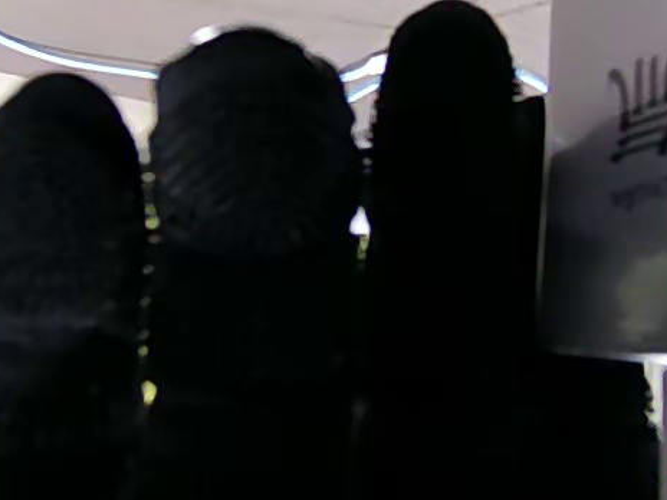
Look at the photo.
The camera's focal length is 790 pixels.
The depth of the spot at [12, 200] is 3.2 inches.
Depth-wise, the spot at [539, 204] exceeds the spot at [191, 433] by 0.8 inches.
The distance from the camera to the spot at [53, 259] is 3.2 inches.
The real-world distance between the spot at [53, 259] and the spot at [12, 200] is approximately 0.3 inches.
